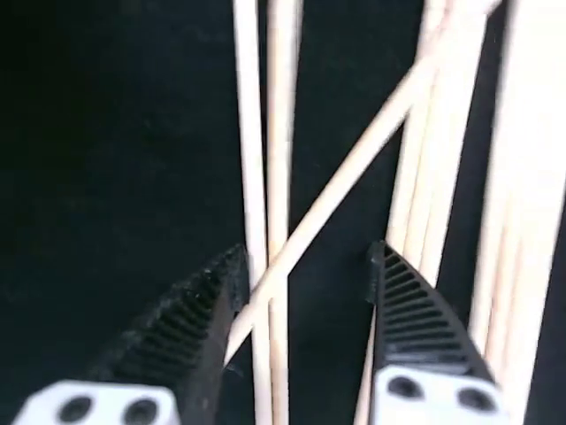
In this picture, how far from the camera is the chopsticks located at (x=279, y=88)? A rough figure will do.
Answer:
The chopsticks located at (x=279, y=88) sits about 12 cm away.
Can you tell me which is farther away, pixel (x=343, y=23) or pixel (x=530, y=407)?
Answer:
Looks like pixel (x=530, y=407).
what's the real distance pixel (x=379, y=57) to the chopsticks located at (x=279, y=88)
A rough figure will do.
Answer:
Looks like 3 cm.
From where this photo was taken, how far away is pixel (x=379, y=57)? A rough figure will do.
Answer:
Looks like 11 cm.
Is it more than 6 cm from the camera to pixel (x=539, y=230)? Reply YES or NO.
Answer:
YES
